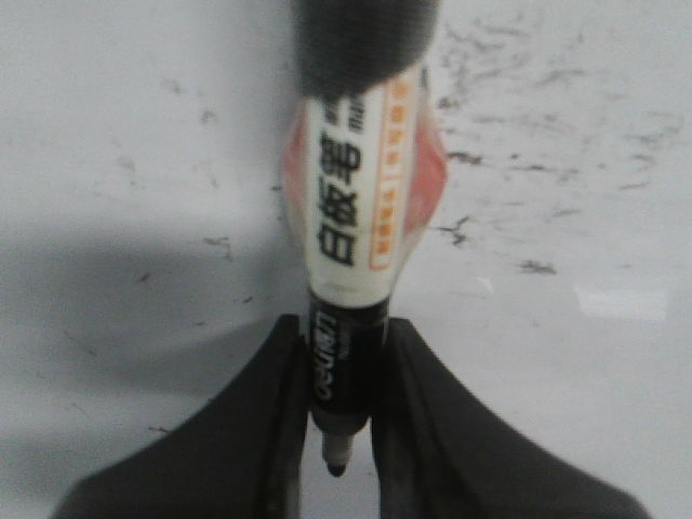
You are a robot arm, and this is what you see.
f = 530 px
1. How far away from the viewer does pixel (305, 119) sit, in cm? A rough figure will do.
8 cm.
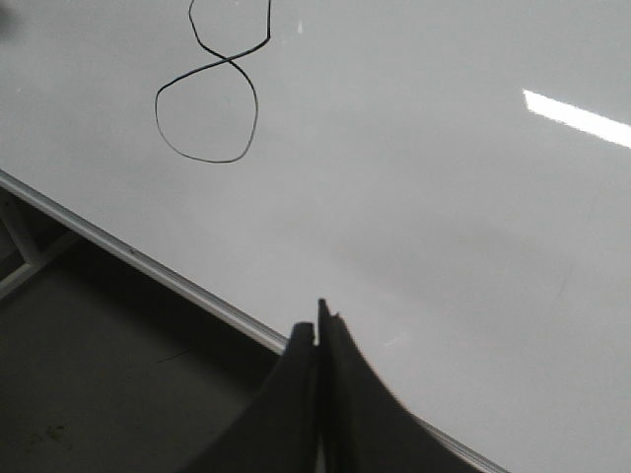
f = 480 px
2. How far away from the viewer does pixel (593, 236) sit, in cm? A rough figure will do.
32 cm.
